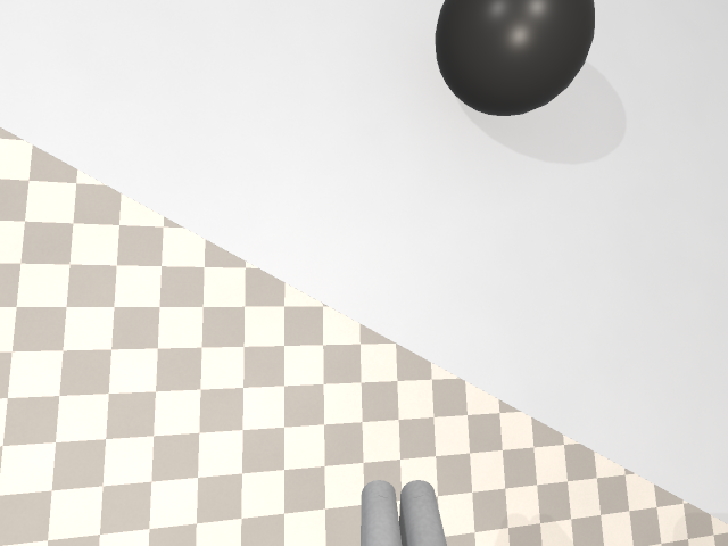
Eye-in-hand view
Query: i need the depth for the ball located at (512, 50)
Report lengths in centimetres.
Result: 15.5 centimetres
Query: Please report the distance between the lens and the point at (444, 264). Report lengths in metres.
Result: 0.185 metres
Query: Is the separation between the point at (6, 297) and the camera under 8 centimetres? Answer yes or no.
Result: no
